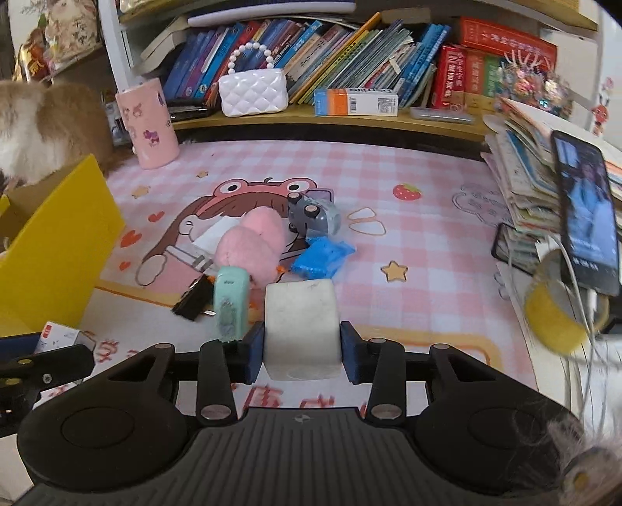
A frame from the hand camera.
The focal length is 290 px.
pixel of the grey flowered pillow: Not in this picture
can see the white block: Yes
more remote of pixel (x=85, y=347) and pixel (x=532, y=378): Pixel (x=532, y=378)
